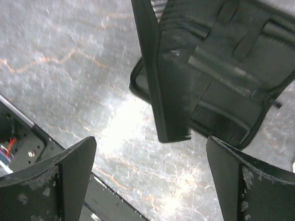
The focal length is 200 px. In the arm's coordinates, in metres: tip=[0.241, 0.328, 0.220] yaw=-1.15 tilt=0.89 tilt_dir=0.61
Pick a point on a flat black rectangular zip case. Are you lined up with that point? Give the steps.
Flat black rectangular zip case: pixel (245, 58)
Going straight down, the gripper lands at: (177, 126)
Offset right in the picture ≈ 0.106 m
Offset up in the picture ≈ 0.106 m
Picture right, in the arm's axes = (cos(yaw), sin(yaw)) = (cos(-1.15), sin(-1.15)) = (0.408, -0.913)
Picture up, in the arm's axes = (-sin(yaw), cos(yaw)) = (0.913, 0.408)
Move = offset right · picture right + offset up · picture up = 0.106 · (0.408, -0.913) + 0.106 · (0.913, 0.408) = (0.140, -0.054) m
Goal = tip + move = (0.241, 0.328) + (0.140, -0.054) = (0.381, 0.274) m
Distance to move = √(0.140² + (-0.054)²) = 0.150 m
Lined up (within 0.02 m)? 0.150 ≥ 0.02, so no
